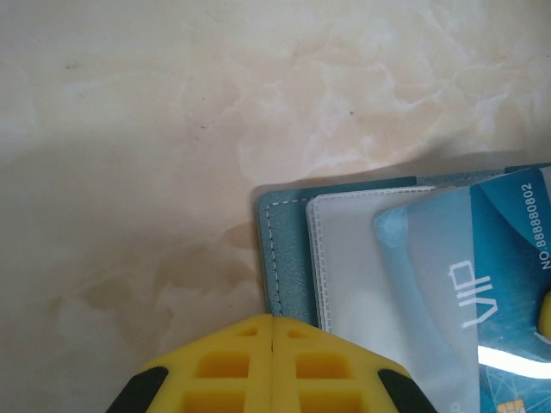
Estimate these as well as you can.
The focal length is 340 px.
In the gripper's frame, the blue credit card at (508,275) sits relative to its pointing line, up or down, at 0.3 inches up.
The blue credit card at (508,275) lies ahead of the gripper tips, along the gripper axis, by 0.6 inches.
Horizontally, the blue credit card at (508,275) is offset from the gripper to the right.
